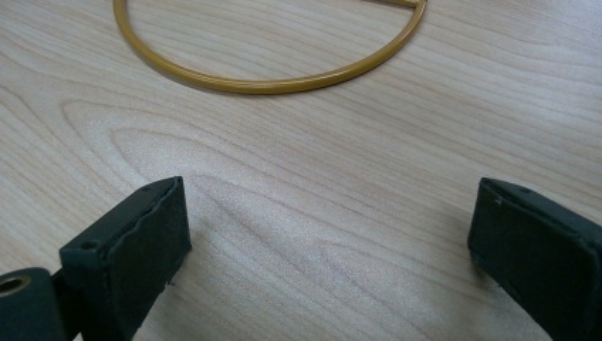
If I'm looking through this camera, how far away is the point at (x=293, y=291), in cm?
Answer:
8.6 cm.
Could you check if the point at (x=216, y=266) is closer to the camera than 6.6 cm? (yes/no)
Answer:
No.
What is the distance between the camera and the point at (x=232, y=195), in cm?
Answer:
9.9 cm.
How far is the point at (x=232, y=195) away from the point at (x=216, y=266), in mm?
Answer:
23 mm.
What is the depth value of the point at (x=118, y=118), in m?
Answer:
0.113 m.
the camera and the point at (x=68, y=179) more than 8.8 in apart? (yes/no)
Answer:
No.
